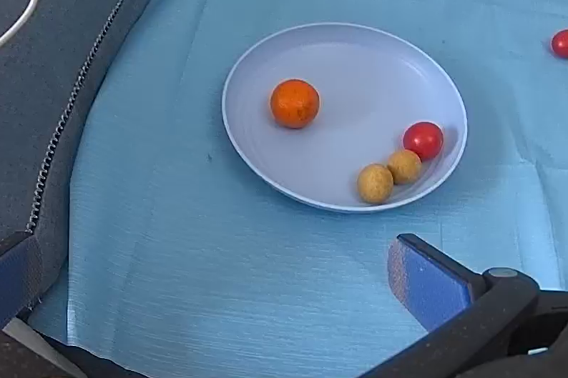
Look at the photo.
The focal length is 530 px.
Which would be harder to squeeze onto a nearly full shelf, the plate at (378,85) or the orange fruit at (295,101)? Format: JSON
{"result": "the plate"}
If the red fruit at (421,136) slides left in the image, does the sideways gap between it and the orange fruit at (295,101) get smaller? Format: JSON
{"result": "yes"}
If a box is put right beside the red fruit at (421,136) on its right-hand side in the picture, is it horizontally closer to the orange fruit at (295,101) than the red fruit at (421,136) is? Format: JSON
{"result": "no"}
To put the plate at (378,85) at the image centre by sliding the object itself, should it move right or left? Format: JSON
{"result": "left"}
